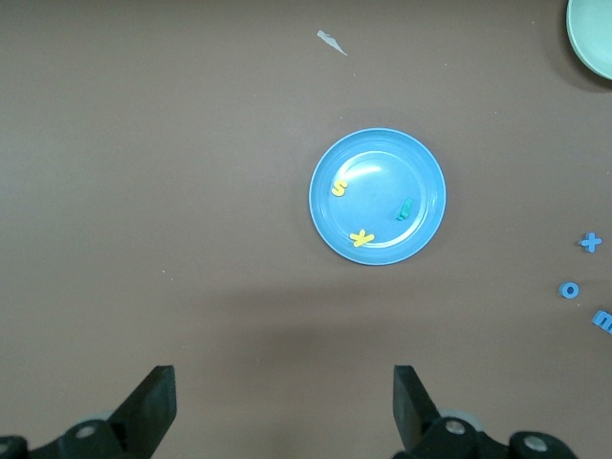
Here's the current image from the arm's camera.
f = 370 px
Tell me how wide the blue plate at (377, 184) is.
about 0.196 meters
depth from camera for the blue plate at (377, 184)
about 0.552 meters
